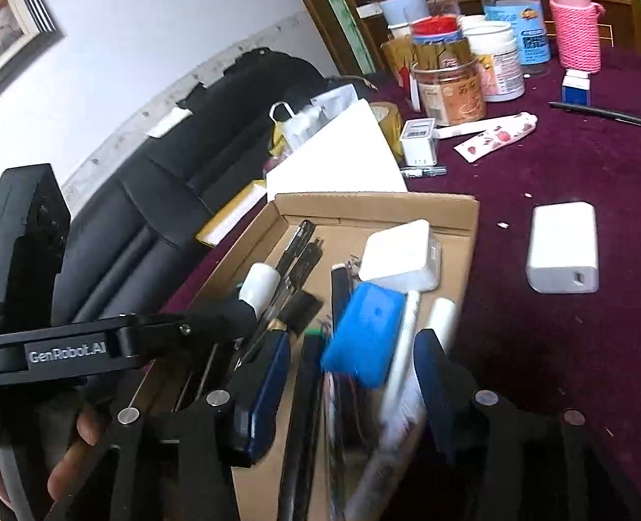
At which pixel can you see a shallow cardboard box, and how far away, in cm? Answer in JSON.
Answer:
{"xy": [387, 205], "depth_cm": 24.4}

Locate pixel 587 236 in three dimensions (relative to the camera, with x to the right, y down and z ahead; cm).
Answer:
(16.4, -1.5, 14.1)

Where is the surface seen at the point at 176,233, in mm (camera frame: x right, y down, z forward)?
(-501, -91, 1003)

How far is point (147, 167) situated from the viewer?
0.967 metres

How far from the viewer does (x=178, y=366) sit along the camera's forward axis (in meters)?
0.238

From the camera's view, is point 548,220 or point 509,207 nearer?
point 548,220

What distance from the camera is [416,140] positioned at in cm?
28.9

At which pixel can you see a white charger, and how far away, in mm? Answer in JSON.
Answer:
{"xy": [400, 256], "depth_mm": 198}

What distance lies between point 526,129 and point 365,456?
33.4cm

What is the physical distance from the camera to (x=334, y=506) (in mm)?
130

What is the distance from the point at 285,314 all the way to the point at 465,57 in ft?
1.046

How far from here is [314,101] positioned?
1.049 meters

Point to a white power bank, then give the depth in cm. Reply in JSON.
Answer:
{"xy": [563, 246], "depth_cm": 15.0}

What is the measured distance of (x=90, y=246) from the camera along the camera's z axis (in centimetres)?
86.5

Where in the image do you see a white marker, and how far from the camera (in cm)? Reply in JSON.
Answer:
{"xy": [260, 284], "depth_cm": 24.3}

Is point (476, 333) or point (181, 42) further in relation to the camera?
point (181, 42)

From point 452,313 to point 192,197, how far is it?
1057mm

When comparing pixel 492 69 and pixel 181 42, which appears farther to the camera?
pixel 181 42

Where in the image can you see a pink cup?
(576, 32)

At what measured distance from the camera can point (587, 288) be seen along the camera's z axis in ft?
0.458

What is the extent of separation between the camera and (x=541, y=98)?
298mm

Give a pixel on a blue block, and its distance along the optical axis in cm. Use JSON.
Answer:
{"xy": [367, 333], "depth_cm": 17.4}
